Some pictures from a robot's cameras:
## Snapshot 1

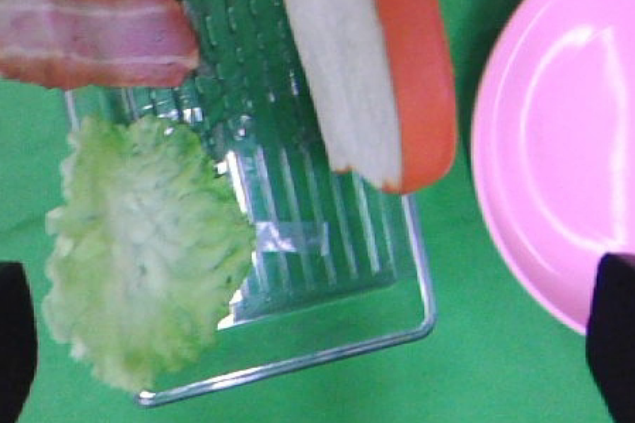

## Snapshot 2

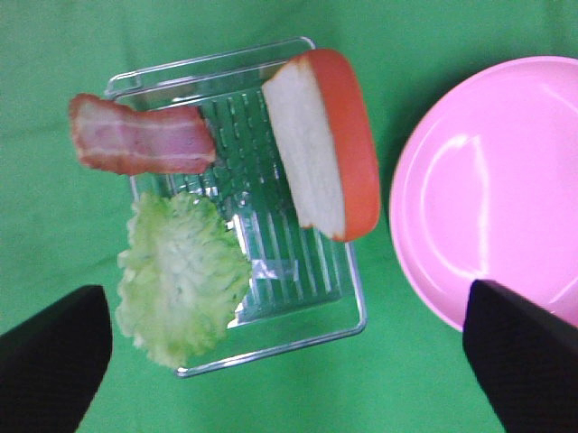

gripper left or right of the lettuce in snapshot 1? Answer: right
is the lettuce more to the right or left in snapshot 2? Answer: left
